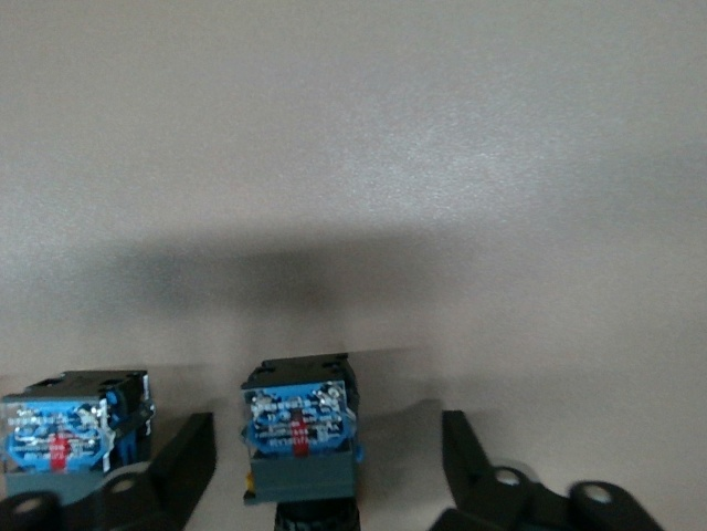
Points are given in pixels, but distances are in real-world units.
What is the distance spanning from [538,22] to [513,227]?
69 mm

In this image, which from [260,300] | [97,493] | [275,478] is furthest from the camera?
[260,300]

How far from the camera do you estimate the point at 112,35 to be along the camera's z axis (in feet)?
0.479

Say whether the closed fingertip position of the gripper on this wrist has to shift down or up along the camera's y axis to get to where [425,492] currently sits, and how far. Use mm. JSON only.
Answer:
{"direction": "down", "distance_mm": 26}

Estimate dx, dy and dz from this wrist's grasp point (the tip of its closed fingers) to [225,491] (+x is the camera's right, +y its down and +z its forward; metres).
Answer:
(-0.039, 0.027, 0.000)

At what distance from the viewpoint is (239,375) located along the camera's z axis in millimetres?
159

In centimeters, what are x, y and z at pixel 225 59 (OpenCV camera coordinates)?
(-4.5, -7.2, 14.6)

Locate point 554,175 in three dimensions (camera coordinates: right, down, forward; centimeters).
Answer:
(6.9, -3.2, 14.9)

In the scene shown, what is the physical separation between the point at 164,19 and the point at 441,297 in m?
0.136

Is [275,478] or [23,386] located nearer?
[275,478]

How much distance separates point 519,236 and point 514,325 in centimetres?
3.2

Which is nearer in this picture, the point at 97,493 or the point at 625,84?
the point at 97,493

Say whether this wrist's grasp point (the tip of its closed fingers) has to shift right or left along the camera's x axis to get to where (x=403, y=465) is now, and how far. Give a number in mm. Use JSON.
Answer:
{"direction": "right", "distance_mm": 29}

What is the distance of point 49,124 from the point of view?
0.150m

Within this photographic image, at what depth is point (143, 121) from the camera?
0.149 meters

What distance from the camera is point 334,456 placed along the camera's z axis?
0.443 ft

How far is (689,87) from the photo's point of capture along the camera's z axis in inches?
5.70

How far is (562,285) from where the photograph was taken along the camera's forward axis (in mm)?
153

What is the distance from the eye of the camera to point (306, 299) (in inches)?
6.14

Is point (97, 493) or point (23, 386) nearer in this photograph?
point (97, 493)

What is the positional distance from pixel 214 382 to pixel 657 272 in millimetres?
166

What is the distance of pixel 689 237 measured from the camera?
150 mm

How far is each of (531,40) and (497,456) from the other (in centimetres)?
14.9

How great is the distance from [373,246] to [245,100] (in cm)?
6.8

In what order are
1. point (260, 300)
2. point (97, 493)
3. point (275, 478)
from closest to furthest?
point (97, 493) → point (275, 478) → point (260, 300)

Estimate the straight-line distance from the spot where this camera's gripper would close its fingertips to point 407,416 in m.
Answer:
0.030

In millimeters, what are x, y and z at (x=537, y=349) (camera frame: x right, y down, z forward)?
(66, 30, 156)
